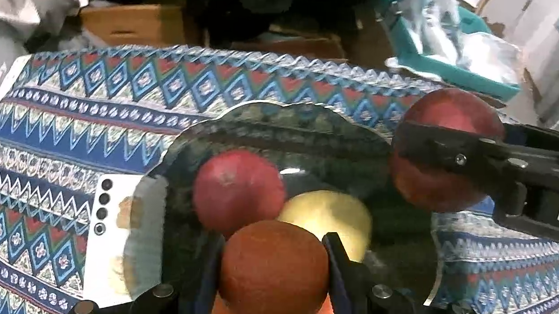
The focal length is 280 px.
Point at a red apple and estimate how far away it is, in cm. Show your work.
Position in the image: (239, 190)
Edges: (193, 208), (279, 173)
Apparent size = sqrt((279 - 193)**2 + (208 - 173)**2) = 93 px
True size ~ 6.8 cm
Distance = focal length * true size / apparent size = 280 * 6.8 / 93 = 20.5 cm
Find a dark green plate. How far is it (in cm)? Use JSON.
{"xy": [299, 116], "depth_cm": 24.8}
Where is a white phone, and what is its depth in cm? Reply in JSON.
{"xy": [106, 223], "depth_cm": 21.2}
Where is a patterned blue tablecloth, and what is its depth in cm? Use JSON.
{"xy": [93, 116], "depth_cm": 25.3}
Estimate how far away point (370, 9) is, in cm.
50.1
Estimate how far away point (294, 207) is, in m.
0.19
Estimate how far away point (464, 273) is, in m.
0.21
